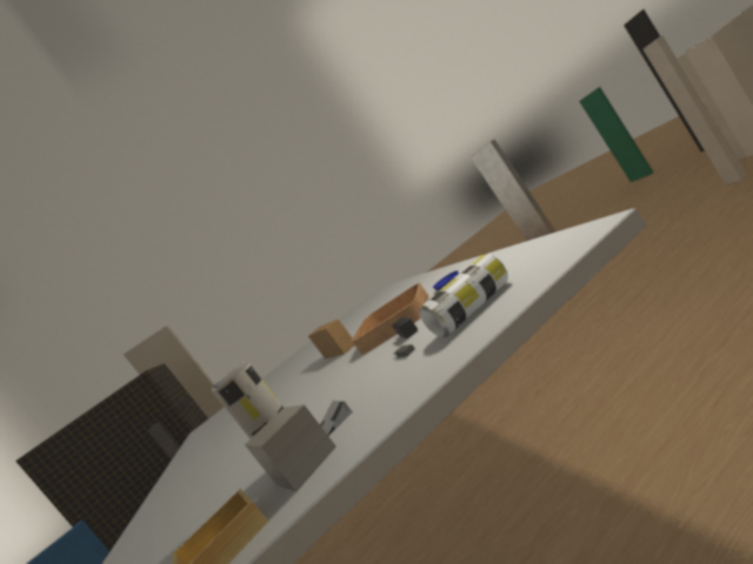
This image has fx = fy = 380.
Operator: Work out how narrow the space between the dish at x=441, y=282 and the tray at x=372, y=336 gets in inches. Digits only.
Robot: 0.7
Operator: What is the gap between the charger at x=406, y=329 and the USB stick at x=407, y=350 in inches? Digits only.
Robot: 1.6
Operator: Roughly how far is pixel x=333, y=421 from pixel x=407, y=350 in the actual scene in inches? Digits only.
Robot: 5.6
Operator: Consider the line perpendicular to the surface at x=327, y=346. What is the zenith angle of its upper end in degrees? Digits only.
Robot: 90
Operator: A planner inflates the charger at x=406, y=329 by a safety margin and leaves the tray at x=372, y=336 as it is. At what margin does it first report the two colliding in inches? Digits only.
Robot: 0.5
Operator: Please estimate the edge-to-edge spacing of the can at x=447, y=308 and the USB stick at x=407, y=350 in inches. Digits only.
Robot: 1.4
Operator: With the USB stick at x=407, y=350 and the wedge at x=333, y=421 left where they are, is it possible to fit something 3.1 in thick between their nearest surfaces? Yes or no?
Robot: Yes.
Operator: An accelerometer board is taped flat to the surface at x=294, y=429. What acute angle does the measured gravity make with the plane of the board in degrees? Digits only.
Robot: 0
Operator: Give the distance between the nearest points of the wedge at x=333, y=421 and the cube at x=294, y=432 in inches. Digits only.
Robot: 0.3
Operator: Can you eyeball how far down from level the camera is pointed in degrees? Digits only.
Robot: 5
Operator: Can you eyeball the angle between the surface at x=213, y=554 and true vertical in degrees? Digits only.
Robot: 0
